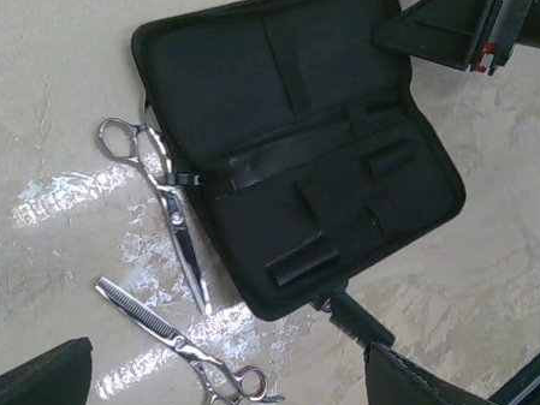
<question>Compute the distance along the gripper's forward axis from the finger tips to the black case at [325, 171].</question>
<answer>21.7cm</answer>
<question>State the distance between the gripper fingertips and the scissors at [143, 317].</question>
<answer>17.8cm</answer>
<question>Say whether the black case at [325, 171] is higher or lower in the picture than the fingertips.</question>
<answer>higher</answer>
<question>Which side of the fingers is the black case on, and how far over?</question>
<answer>right by 6.6cm</answer>
